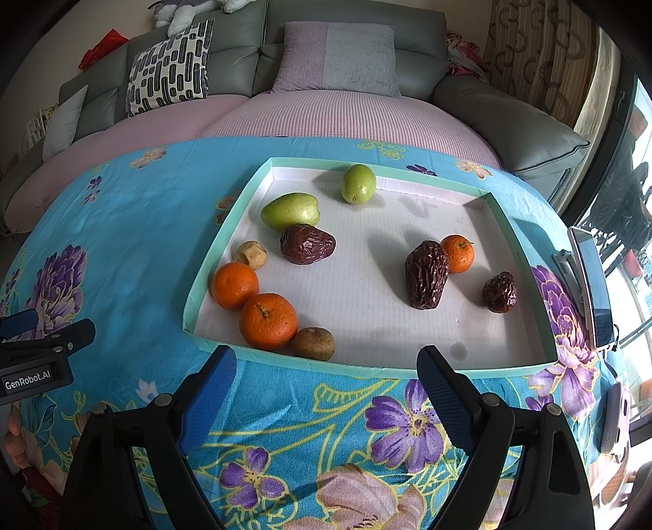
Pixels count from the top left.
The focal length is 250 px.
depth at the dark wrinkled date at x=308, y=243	7.8 inches.
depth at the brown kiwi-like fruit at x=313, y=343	6.0 inches.
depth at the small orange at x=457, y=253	7.7 inches.
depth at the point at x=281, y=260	8.5 inches.
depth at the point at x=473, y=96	21.2 inches.
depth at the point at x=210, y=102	25.1 inches.
